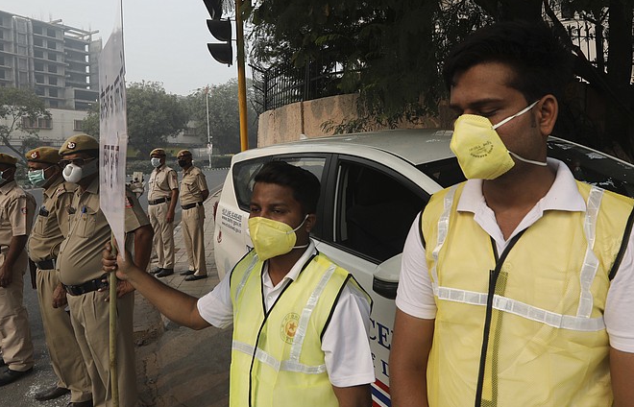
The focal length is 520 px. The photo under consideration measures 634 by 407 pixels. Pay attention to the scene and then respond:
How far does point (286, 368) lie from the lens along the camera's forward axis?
1.52 metres

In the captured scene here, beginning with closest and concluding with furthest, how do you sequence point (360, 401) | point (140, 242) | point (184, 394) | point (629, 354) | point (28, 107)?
point (629, 354) < point (360, 401) < point (140, 242) < point (184, 394) < point (28, 107)

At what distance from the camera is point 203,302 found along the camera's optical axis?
1.89 metres

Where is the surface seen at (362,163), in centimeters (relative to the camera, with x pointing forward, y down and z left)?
(284, -22, -25)

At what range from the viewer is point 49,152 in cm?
437

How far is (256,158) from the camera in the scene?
4006 mm

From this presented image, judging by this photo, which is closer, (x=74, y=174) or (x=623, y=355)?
(x=623, y=355)

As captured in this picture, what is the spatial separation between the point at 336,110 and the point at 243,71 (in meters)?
1.52

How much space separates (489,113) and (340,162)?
1880 millimetres

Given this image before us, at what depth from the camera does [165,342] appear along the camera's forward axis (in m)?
4.86

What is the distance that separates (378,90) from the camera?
4487 mm

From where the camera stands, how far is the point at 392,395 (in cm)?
129

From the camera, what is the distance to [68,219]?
12.0 feet

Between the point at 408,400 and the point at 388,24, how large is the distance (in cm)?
368

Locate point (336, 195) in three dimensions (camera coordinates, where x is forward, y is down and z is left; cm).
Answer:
(300, -5, -12)

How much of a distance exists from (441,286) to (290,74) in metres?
9.67

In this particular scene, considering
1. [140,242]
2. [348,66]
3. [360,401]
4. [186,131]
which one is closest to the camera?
[360,401]

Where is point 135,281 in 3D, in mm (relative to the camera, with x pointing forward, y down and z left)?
(1995, 299, 693)

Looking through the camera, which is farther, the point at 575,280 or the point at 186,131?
the point at 186,131

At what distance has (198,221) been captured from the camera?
753 centimetres

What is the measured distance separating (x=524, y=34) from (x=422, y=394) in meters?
0.87

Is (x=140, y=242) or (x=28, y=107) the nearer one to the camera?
(x=140, y=242)

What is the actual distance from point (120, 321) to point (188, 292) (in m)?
3.44
